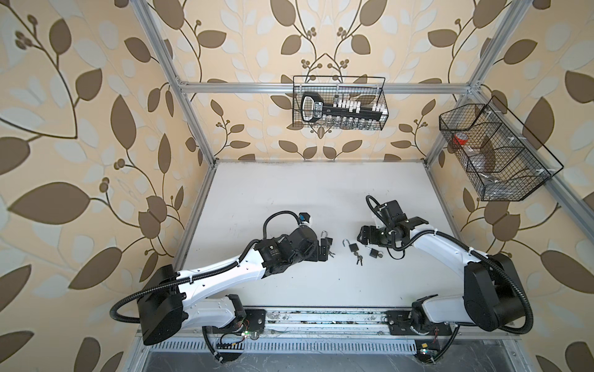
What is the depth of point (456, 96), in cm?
97.7
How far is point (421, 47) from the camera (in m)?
0.83
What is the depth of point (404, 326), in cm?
73.8
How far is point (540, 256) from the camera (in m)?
0.67
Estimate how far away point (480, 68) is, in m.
0.86
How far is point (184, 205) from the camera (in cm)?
103.0
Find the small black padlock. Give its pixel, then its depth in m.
(353, 247), 0.916 m
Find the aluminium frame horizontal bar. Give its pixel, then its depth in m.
(185, 88), 0.929 m
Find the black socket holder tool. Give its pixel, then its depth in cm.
(348, 113), 83.3 cm
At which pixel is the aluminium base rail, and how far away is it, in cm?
(286, 331), 73.9 cm
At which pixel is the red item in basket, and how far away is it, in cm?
(460, 138), 89.6 cm
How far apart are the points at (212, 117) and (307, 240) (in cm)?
79.1
